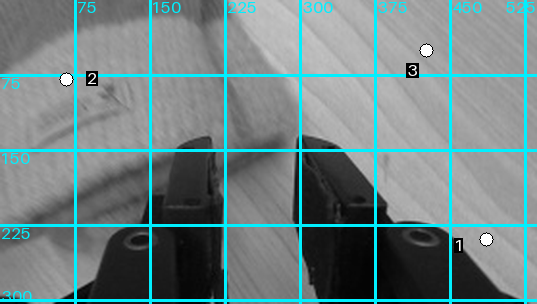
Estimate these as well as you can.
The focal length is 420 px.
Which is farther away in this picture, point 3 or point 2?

point 3

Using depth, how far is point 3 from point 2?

roughly 134 millimeters

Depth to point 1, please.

roughly 151 millimeters

